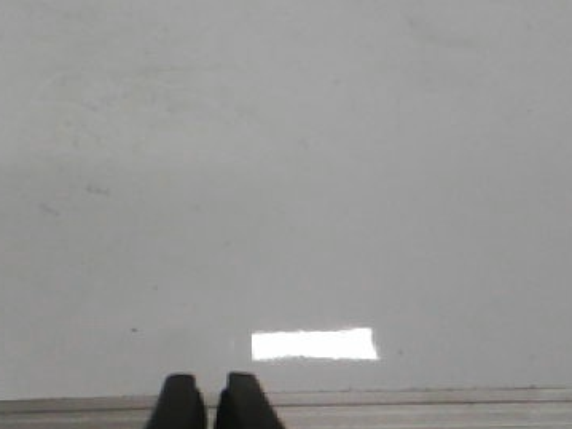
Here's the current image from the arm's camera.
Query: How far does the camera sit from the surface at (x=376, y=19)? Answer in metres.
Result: Around 0.188 metres.
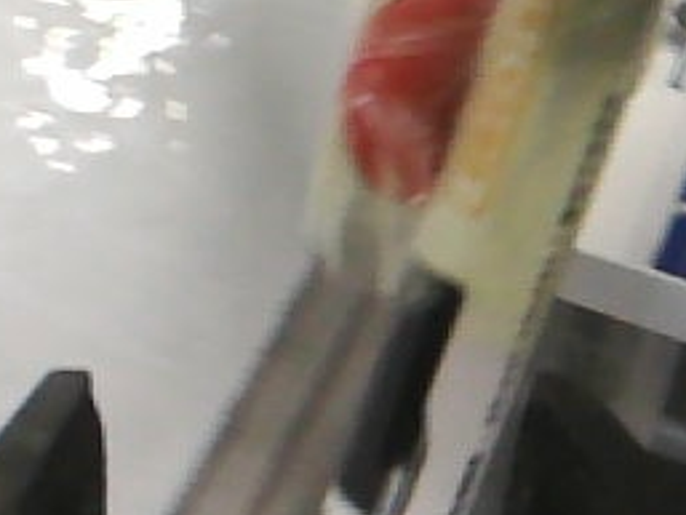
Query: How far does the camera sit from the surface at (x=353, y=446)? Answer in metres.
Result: Around 0.145 metres.
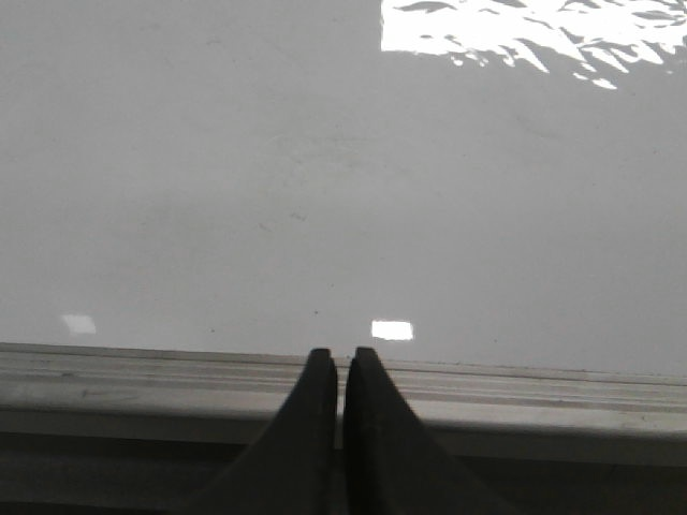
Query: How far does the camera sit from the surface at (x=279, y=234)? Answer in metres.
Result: Around 0.180 metres.
